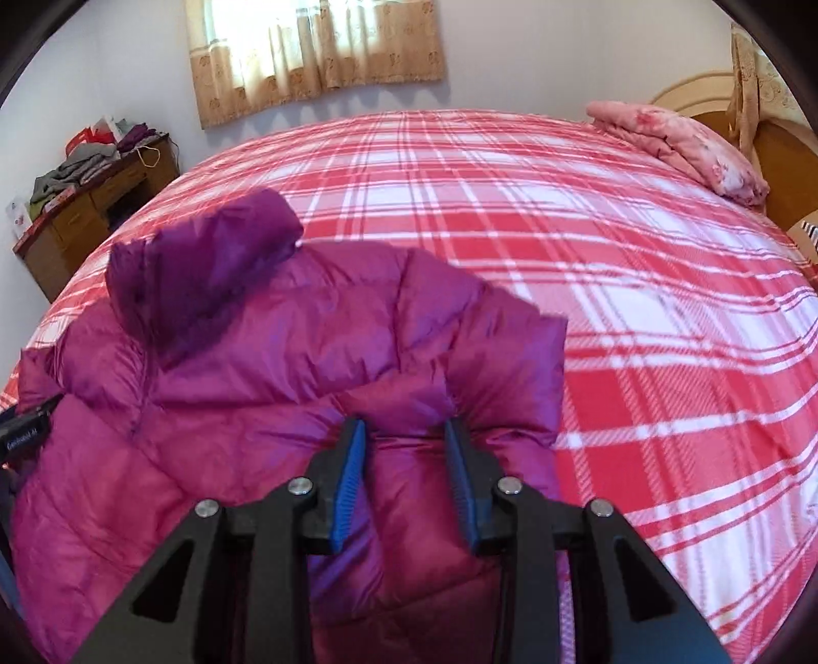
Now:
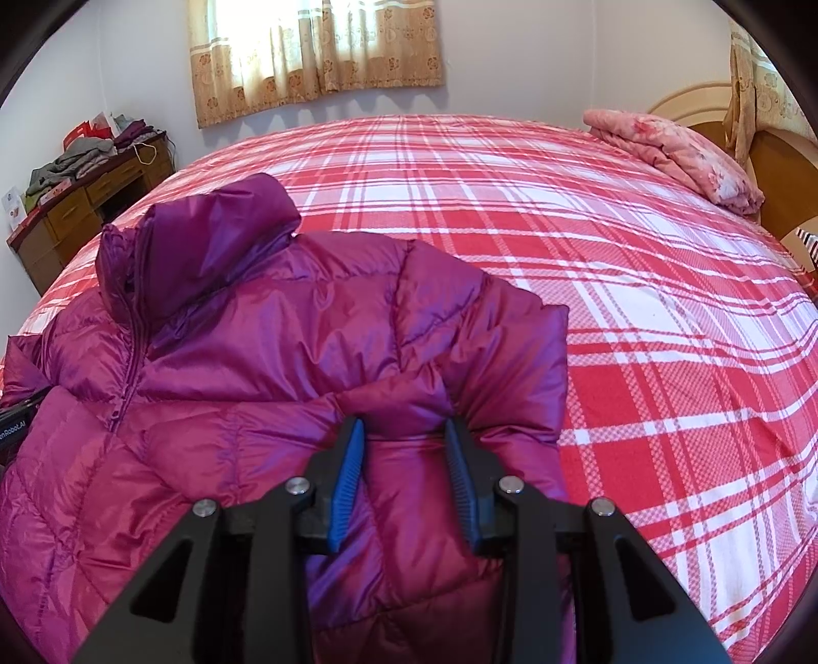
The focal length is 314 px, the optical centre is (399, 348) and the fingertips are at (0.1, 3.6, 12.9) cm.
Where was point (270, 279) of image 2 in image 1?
[274, 289]
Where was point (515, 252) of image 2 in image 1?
[514, 255]
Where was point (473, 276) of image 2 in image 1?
[471, 284]
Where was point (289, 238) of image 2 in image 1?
[293, 248]
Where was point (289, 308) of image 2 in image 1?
[293, 317]
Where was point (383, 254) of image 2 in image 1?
[384, 263]
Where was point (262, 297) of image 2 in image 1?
[267, 307]
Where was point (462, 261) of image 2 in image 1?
[460, 269]
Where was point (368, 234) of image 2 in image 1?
[370, 242]
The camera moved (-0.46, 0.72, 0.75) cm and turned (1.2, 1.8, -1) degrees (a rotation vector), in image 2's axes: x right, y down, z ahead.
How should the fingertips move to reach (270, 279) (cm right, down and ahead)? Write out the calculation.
Same point in image 1: (274, 289)
Lens distortion: too large to triangulate
Depth by eye: about 15.1 cm
Right of the camera: about -6.7 cm
Down from the camera: about -3.6 cm
From the fingertips = (right, down, depth) - fingertips = (-6.7, -3.6, 15.1) - (0.1, 3.6, 12.9) = (-6.8, -7.2, 2.2) cm
If I closed now, would that point be between the fingertips? no
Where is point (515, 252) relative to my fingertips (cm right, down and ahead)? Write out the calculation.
Same point in image 1: (514, 255)
Lens distortion: too large to triangulate
Depth by eye: about 20.4 cm
Right of the camera: about 8.2 cm
Down from the camera: about -6.8 cm
From the fingertips = (right, down, depth) - fingertips = (8.2, -6.8, 20.4) - (0.1, 3.6, 12.9) = (8.1, -10.4, 7.5) cm
If I closed now, would that point be between the fingertips? no
